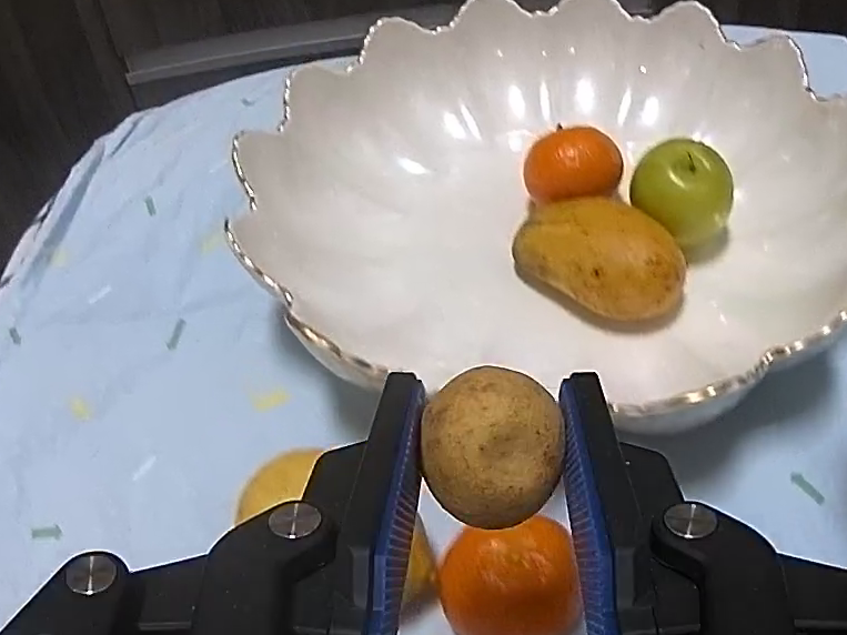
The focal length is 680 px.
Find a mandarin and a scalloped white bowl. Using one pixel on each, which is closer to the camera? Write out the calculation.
Mandarin: at (572, 163), depth ≈ 30.3 cm
Scalloped white bowl: at (386, 174), depth ≈ 35.3 cm
Depths: 30.3 < 35.3
Closer to the camera: mandarin
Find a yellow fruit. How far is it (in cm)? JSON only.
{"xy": [275, 479], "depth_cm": 18.6}
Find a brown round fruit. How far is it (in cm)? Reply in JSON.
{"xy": [494, 445], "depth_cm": 10.3}
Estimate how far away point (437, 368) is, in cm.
26.1
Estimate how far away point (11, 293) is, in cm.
30.5
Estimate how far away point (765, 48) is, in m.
0.333
